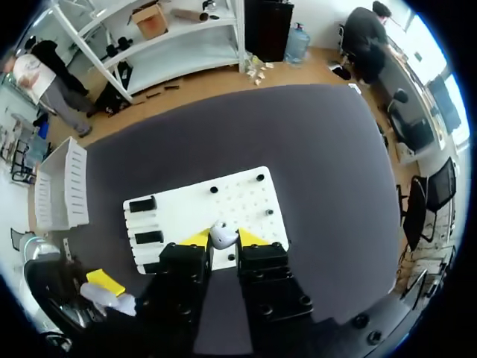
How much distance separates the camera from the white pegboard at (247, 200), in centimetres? 26.3 centimetres
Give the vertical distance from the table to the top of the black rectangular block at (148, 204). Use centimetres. 3.0 centimetres
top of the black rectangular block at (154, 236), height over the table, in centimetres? 3.0 centimetres
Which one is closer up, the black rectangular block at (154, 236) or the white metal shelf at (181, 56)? the black rectangular block
